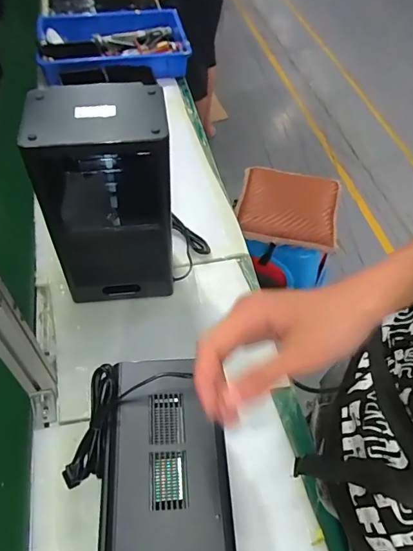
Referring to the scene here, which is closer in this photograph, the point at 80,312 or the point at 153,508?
the point at 153,508

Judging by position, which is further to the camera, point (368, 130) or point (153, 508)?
point (368, 130)

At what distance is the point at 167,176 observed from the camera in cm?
62.9

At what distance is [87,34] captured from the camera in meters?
1.39

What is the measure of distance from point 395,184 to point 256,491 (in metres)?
1.90

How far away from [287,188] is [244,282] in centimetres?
53.9

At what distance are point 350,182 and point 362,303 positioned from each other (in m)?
1.94

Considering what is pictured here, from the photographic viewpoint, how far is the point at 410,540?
33.1 cm

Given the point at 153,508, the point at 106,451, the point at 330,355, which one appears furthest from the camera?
the point at 106,451

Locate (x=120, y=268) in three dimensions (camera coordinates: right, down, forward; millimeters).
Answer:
(-151, -12, 760)

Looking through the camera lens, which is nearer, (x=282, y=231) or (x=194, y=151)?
(x=194, y=151)

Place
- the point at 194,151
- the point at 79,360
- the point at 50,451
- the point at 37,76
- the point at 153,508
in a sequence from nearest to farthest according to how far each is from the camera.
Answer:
the point at 153,508 < the point at 50,451 < the point at 79,360 < the point at 194,151 < the point at 37,76

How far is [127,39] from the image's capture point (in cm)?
142.8

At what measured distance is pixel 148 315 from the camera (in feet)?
2.68

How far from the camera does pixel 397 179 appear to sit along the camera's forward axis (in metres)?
2.17

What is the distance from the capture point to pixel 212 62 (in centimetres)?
219.1

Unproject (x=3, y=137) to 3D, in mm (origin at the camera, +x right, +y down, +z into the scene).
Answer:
(-597, -406, 1266)

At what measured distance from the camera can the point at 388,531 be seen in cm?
35.1

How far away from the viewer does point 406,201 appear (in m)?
2.18

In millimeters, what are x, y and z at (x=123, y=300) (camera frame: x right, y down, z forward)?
(-159, 48, 827)

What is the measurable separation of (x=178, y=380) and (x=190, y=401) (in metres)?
0.03

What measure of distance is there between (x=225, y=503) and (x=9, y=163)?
1.23 metres

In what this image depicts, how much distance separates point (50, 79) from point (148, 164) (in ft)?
2.68
